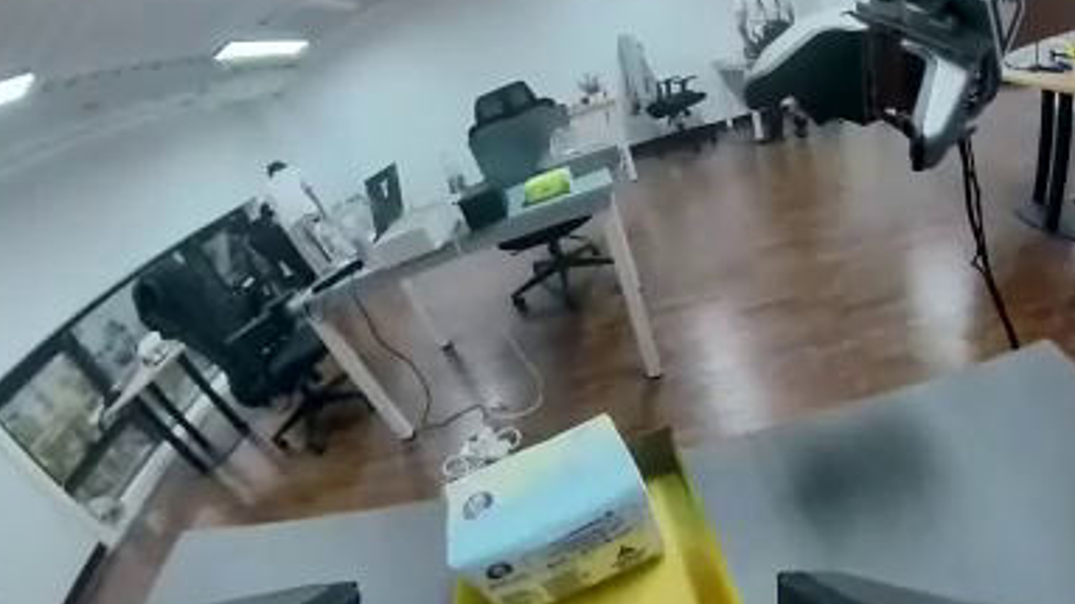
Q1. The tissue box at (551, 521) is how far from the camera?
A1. 24.4cm

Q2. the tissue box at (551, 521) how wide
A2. 12.7cm

